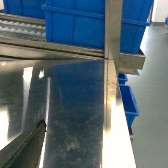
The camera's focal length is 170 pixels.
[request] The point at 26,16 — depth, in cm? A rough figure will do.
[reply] That's 123 centimeters.
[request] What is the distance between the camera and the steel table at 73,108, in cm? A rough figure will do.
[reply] Around 45 centimeters.
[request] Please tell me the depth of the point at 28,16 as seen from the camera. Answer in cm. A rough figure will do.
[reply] 122 centimeters or so.
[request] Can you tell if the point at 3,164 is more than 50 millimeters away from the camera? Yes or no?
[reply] Yes
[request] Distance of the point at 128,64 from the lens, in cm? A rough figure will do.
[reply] The point at 128,64 sits about 80 centimeters away.
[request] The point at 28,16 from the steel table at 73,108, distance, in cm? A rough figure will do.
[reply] Around 101 centimeters.
